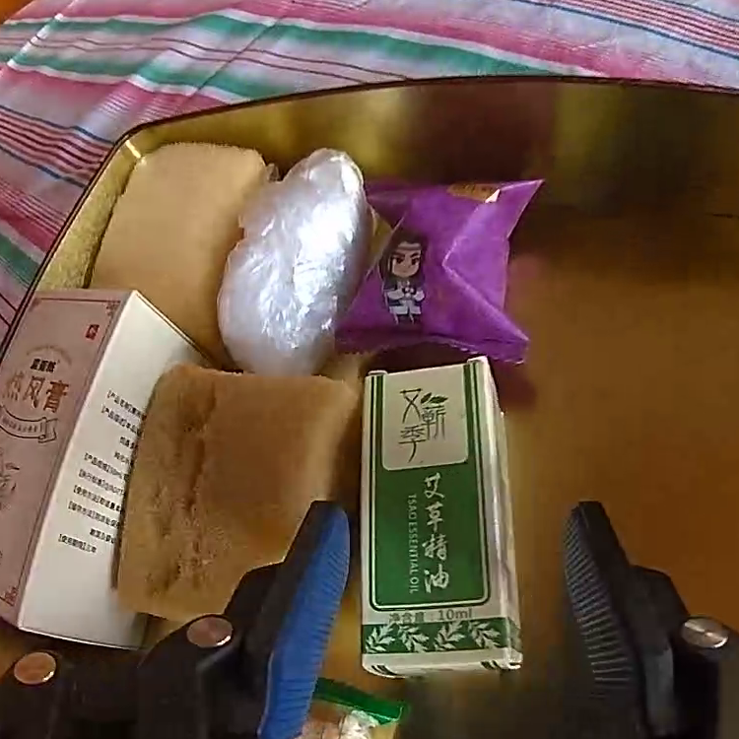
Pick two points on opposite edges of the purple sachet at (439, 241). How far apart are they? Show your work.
Actual span ≈ 4.3 cm
Endpoints: (433, 341), (443, 186)
Apparent span = sqrt((443 - 433)^2 + (341 - 186)^2) = 155 px
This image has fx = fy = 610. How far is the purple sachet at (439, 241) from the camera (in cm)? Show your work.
Depth = focal length * actual span / apparent span = 610 * 4.3 / 155 = 16.9 cm
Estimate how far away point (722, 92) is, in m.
0.139
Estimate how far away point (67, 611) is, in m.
0.123
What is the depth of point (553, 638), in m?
0.138
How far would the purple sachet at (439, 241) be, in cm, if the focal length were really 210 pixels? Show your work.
Depth = focal length * actual span / apparent span = 210 * 4.3 / 155 = 5.8 cm
